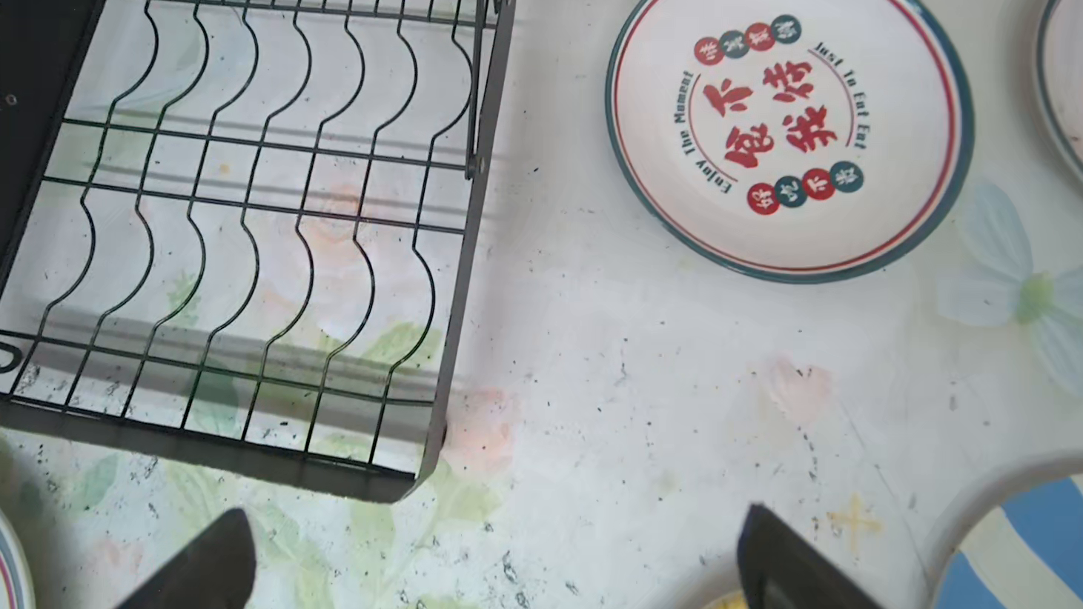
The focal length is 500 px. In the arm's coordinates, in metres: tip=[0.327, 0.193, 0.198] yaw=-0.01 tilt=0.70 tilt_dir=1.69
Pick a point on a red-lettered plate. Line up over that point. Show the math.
Red-lettered plate: pixel (789, 111)
Spot straight below the gripper: (526, 430)
Error right in the picture ~ 0.161 m
Error up in the picture ~ 0.173 m
Picture right, in the arm's axes = (cos(yaw), sin(yaw)) = (cos(-0.01), sin(-0.01)) = (1.000, -0.010)
Picture up, in the arm's axes = (-sin(yaw), cos(yaw)) = (0.010, 1.000)
Move = error right * picture right + error up * picture up = 0.161 * (1.000, -0.010) + 0.173 * (0.010, 1.000) = (0.163, 0.171) m
New position = tip + move = (0.327, 0.193) + (0.163, 0.171) = (0.490, 0.364) m
Distance to move = sqrt(0.163**2 + 0.171**2) = 0.236 m
Already lined up (within 0.02 m)? 0.236 >= 0.02, so no
